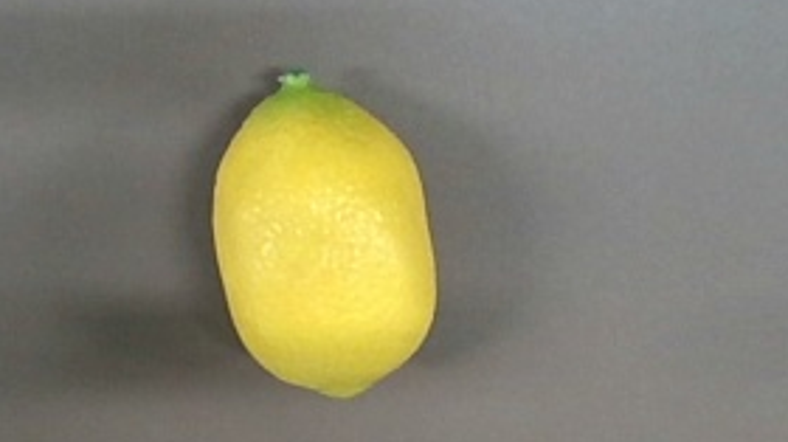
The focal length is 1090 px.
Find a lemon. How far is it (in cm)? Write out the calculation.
Location: (325, 240)
Opposite edges: (295, 75), (349, 397)
Apparent size = sqrt((349 - 295)^2 + (397 - 75)^2) = 326 px
Physical size ≈ 9.2 cm
Distance from the camera = focal length * physical size / apparent size = 1090 * 9.2 / 326 = 30.8 cm
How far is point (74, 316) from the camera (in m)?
0.35
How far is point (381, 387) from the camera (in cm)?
35.5
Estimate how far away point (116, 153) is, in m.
0.34
